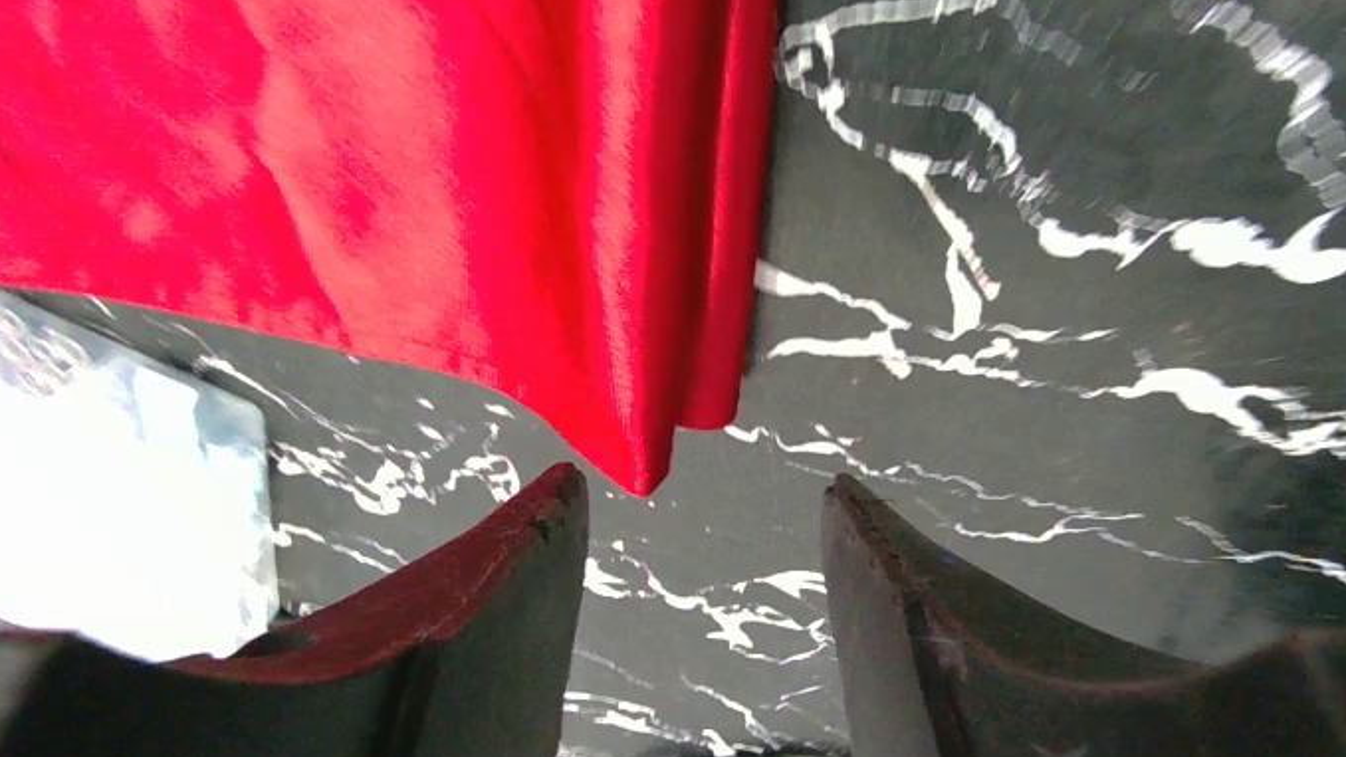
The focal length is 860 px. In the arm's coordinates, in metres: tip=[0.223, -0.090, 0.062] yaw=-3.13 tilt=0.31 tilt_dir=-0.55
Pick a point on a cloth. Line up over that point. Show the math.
Cloth: pixel (363, 125)
Going straight down, the gripper lands at: (767, 305)
Error right in the image ≈ -0.091 m
Error up in the image ≈ 0.031 m
Image right, in the arm's axes = (cos(yaw), sin(yaw)) = (cos(-3.13), sin(-3.13)) = (-1.000, -0.012)
Image up, in the arm's axes = (-sin(yaw), cos(yaw)) = (0.012, -1.000)
Move = error right × image right + error up × image up = -0.091 × (-1.000, -0.012) + 0.031 × (0.012, -1.000) = (0.091, -0.030) m
Goal = tip + move = (0.223, -0.090) + (0.091, -0.030) = (0.314, -0.120) m
Length of the move = √(0.091² + (-0.030)²) = 0.096 m
Lined up before moving (within 0.02 m)? 0.096 ≥ 0.02, so no
